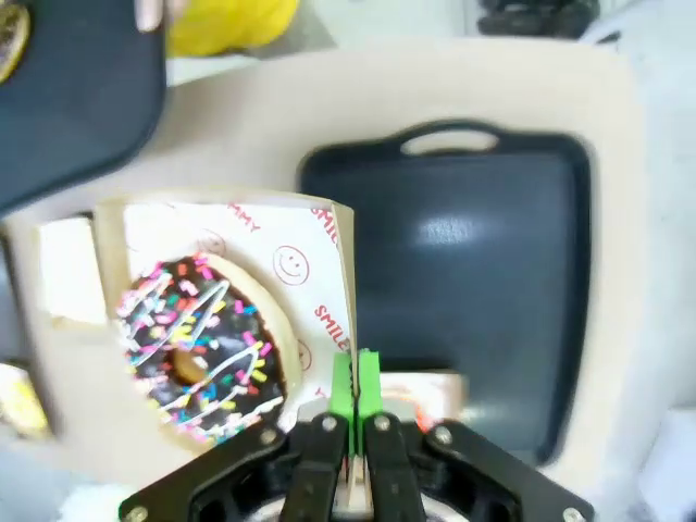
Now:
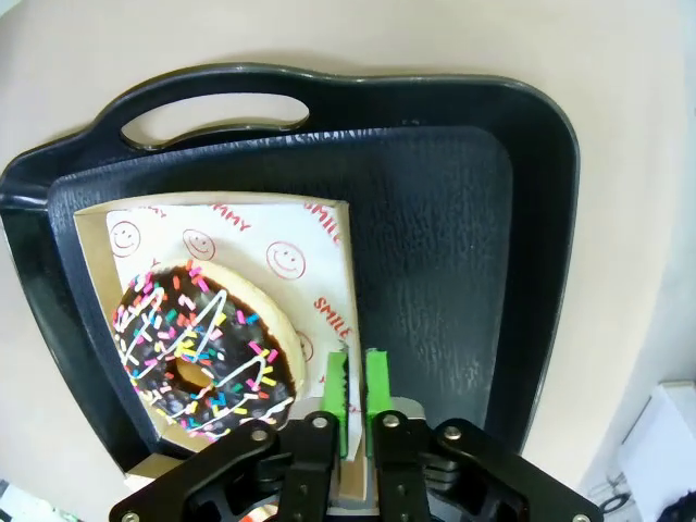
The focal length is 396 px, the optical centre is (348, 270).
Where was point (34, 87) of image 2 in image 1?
[313, 111]
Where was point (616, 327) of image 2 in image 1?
[621, 254]
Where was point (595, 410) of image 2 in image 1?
[621, 312]
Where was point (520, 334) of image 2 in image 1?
[576, 250]
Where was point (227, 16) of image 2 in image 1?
[444, 98]
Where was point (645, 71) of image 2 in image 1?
[616, 125]
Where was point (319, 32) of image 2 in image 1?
[485, 111]
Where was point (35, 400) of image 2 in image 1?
hidden
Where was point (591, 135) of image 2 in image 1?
[594, 156]
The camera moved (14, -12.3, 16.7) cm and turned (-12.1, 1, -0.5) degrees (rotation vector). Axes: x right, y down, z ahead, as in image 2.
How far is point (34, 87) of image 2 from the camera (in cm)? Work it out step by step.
Match in image 1: (313, 111)
Lens distortion: too large to triangulate
Estimated depth ≈ 15.5 cm
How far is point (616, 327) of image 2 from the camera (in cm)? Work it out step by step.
Match in image 1: (621, 254)
Lens distortion: too large to triangulate
Estimated depth ≈ 19.0 cm
